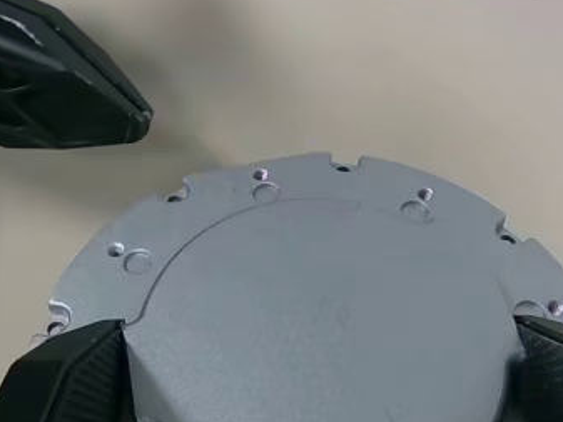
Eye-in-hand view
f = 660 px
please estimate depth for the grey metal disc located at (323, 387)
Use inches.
Around 3.5 inches
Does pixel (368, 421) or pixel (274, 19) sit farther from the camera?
Pixel (274, 19)
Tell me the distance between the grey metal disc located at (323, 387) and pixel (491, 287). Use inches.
Around 1.3 inches
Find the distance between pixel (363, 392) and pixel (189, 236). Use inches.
Around 1.5 inches
